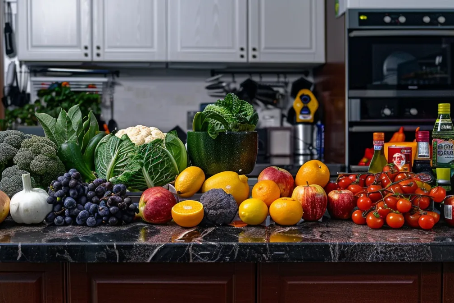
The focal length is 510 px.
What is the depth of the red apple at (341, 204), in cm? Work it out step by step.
Endpoints: (341, 189), (341, 219)
True size ≈ 7.8 cm
Apparent size = 219 − 189 = 30 px
Depth = focal length × true size ÷ apparent size = 510 × 7.8 ÷ 30 = 132.6 cm
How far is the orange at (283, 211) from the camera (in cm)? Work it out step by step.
Endpoints: (268, 211), (303, 211)
True size ≈ 8.2 cm
Apparent size = 303 − 268 = 35 px
Depth = focal length × true size ÷ apparent size = 510 × 8.2 ÷ 35 = 119.5 cm
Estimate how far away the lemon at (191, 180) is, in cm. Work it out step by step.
Endpoints: (176, 193), (203, 171)
True size ≈ 9.5 cm
Apparent size = √((203 − 176)² + (193 − 171)²) = 35 px
Depth = focal length × true size ÷ apparent size = 510 × 9.5 ÷ 35 = 138.4 cm
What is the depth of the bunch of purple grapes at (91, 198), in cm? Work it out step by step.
Endpoints: (47, 201), (136, 204)
True size ≈ 21.7 cm
Apparent size = √((136 − 47)² + (204 − 201)²) = 89 px
Depth = focal length × true size ÷ apparent size = 510 × 21.7 ÷ 89 = 124.3 cm
